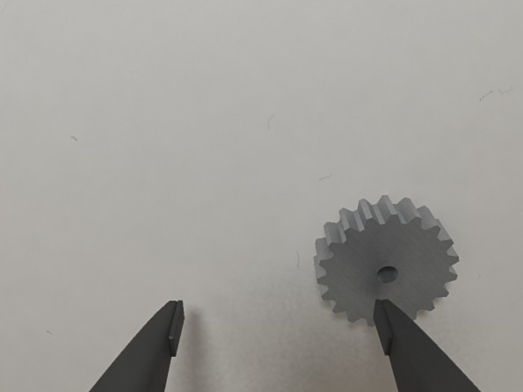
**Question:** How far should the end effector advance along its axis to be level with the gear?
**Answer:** 0.5 centimetres

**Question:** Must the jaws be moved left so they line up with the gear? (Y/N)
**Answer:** N

